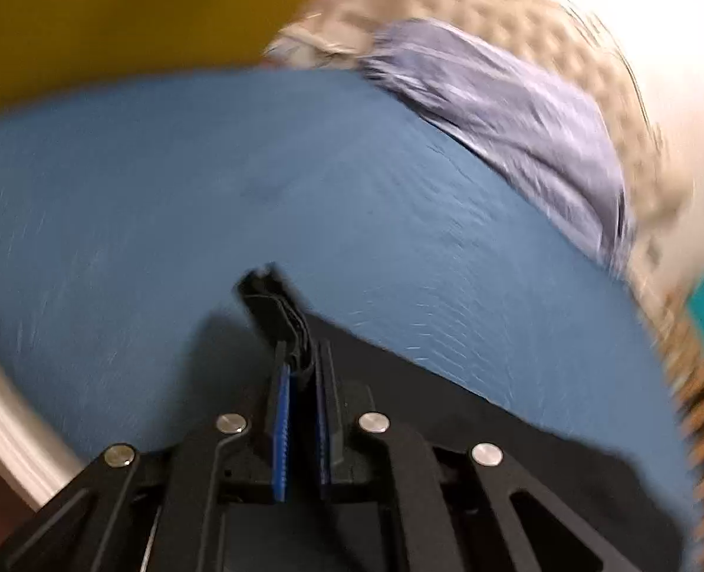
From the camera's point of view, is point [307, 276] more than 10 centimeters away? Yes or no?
yes
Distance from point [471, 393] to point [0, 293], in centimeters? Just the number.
40.3
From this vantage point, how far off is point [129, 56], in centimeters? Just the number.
38.0
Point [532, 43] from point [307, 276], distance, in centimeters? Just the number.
188.0
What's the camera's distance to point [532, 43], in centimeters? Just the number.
138.7
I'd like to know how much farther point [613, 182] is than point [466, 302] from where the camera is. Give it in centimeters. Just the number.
67.8
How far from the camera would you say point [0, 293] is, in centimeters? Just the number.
16.5
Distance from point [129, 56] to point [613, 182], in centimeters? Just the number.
156.4
